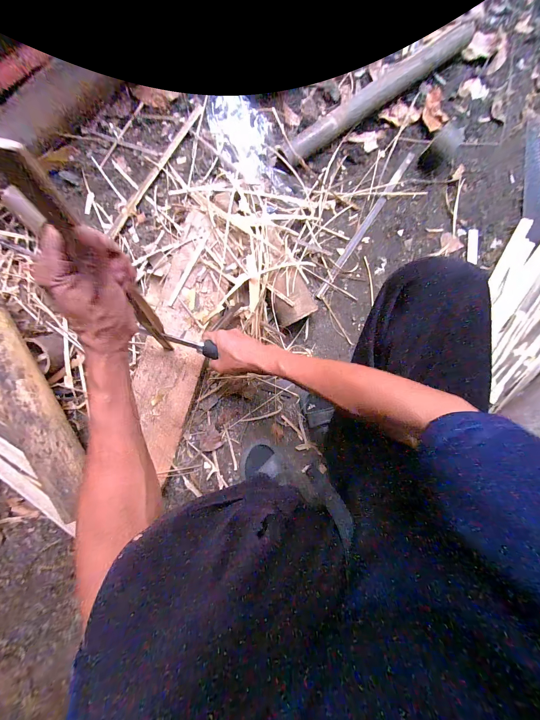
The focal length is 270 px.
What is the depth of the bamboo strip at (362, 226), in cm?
59.3
